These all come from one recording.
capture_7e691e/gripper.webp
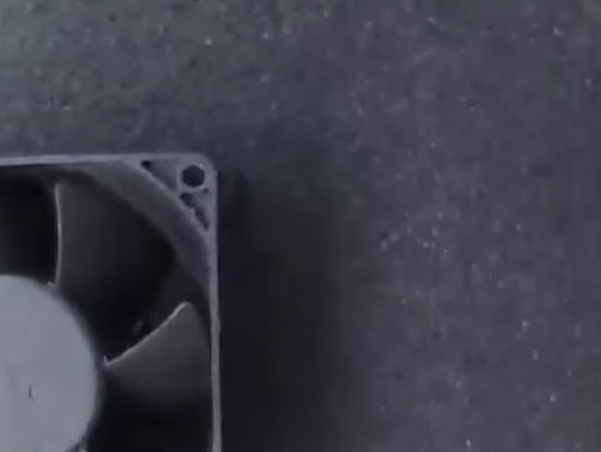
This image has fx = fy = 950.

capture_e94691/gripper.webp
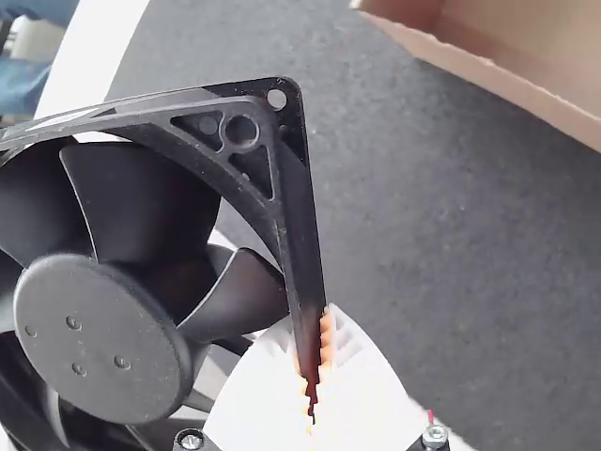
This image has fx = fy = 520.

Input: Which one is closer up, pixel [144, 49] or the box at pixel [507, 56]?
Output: the box at pixel [507, 56]
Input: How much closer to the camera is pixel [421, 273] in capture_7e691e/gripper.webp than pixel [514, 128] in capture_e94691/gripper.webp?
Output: 3.8 inches
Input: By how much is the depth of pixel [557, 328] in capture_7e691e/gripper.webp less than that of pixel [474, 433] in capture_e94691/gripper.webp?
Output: 4.1 inches
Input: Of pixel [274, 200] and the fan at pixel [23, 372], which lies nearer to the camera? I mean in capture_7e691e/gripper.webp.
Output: the fan at pixel [23, 372]
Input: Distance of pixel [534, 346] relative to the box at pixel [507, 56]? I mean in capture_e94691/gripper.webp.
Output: 7.8 inches
